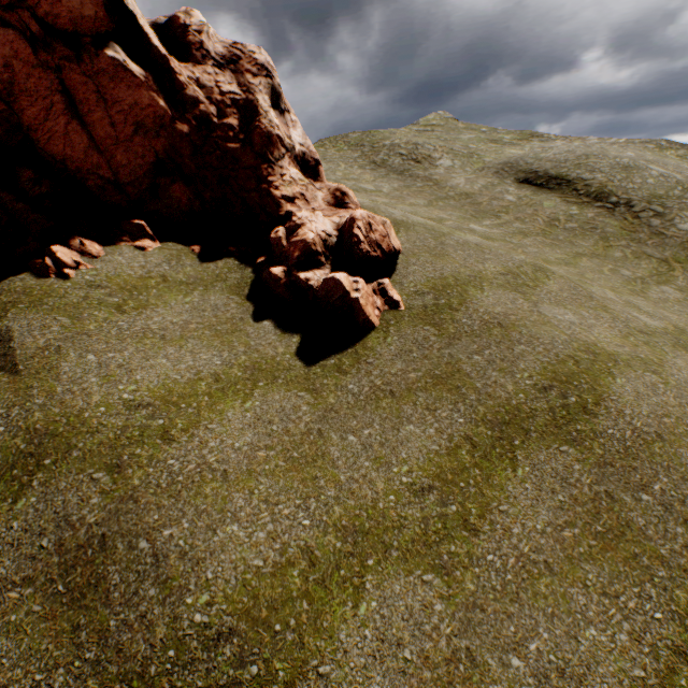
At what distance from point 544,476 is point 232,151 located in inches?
391

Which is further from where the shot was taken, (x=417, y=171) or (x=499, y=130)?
(x=499, y=130)

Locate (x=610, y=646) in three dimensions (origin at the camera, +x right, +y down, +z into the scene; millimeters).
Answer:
(3029, 3445, 3916)

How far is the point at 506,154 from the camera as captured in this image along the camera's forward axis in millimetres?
31891

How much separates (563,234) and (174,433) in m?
22.5

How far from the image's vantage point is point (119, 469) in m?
4.61

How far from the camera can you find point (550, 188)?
23.9 metres

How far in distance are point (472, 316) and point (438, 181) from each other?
2230 cm

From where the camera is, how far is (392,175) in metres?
26.9

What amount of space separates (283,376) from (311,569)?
303 cm

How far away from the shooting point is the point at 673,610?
164 inches

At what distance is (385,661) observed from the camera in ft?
12.2

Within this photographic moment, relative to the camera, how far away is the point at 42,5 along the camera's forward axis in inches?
246

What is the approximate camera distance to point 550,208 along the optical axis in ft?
72.1

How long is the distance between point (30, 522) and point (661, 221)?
27.7 m

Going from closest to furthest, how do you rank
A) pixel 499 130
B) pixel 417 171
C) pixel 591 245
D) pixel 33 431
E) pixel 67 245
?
pixel 33 431, pixel 67 245, pixel 591 245, pixel 417 171, pixel 499 130

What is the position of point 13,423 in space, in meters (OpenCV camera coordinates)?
(-4.67, 1.12, 4.86)

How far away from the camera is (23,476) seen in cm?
448

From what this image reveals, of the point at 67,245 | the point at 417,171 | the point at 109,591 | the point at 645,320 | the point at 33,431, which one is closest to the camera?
the point at 109,591

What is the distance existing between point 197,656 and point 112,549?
154 centimetres

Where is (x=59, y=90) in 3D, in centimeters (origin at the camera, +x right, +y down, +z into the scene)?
(-570, -507, 689)

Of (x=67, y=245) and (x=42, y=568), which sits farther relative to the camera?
(x=67, y=245)

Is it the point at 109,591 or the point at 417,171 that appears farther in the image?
the point at 417,171
